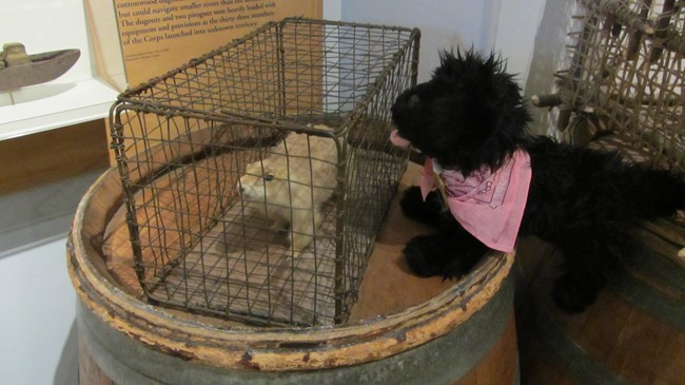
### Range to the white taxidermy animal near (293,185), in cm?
125 cm

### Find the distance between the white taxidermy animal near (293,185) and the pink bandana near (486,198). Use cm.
29 cm

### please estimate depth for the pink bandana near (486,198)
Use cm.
116 cm

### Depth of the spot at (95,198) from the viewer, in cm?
128 cm

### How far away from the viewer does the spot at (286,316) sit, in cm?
118 cm

